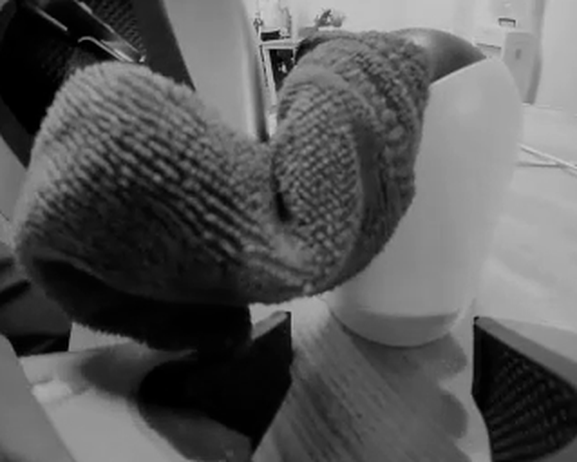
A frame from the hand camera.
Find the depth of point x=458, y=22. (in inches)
45.1 in
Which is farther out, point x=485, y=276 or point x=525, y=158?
point x=525, y=158
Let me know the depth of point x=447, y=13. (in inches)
46.0 in
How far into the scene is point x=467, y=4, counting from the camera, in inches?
42.1 in
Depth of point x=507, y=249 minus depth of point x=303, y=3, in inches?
-111.3 in
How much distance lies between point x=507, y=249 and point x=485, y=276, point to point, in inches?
1.1 in
